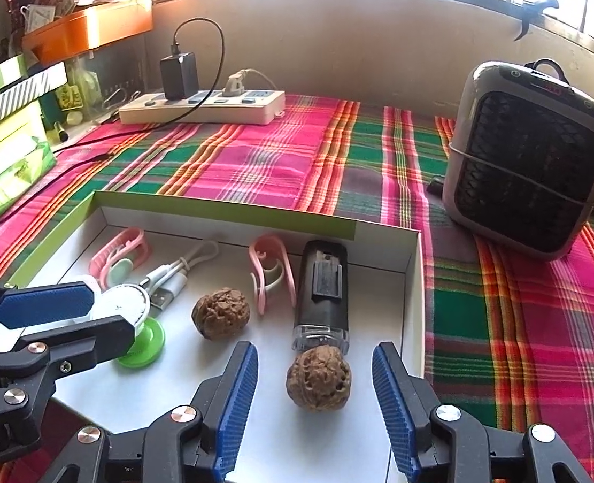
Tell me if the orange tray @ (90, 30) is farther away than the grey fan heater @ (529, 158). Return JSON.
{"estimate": true}

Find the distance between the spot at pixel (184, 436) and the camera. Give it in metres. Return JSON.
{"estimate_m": 0.065}

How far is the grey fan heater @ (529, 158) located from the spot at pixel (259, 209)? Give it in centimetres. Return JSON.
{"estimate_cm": 17.8}

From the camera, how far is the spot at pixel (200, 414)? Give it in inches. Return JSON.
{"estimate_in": 2.8}

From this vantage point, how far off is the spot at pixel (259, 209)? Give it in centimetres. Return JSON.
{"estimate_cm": 19.7}

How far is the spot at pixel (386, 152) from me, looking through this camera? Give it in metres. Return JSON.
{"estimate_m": 0.337}

